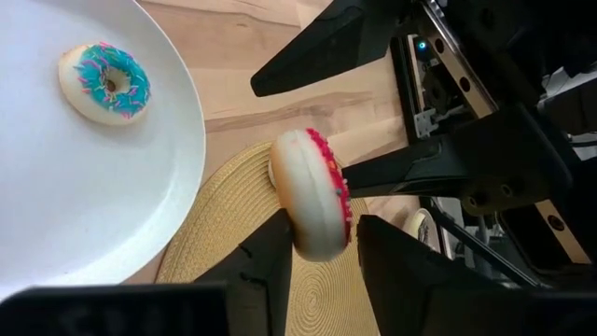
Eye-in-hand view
[request] Is the white donut at (x=305, y=174)'s width under 3.7 centimetres?
[reply] yes
[request] Sanity check: how long is the white donut at (x=305, y=174) really (cm)?
[reply] 4.4
